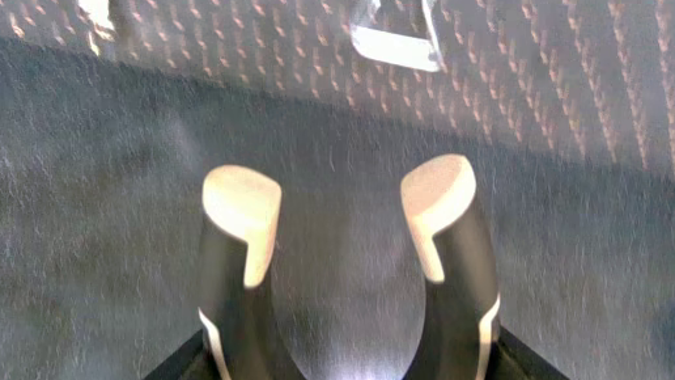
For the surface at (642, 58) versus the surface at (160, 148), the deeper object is the surface at (160, 148).
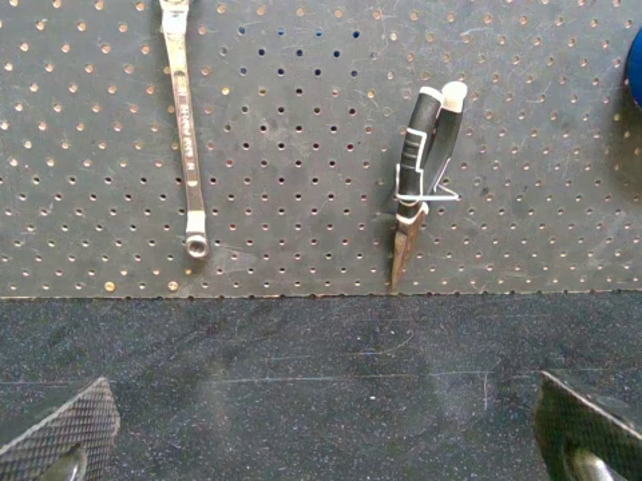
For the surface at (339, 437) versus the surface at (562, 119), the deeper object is the surface at (562, 119).
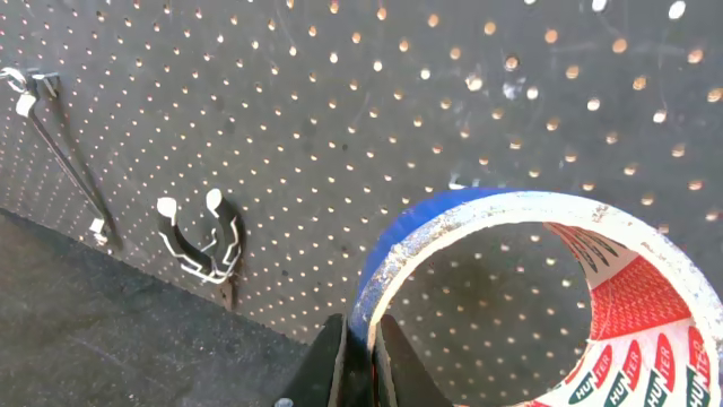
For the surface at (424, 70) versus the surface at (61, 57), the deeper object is the surface at (61, 57).
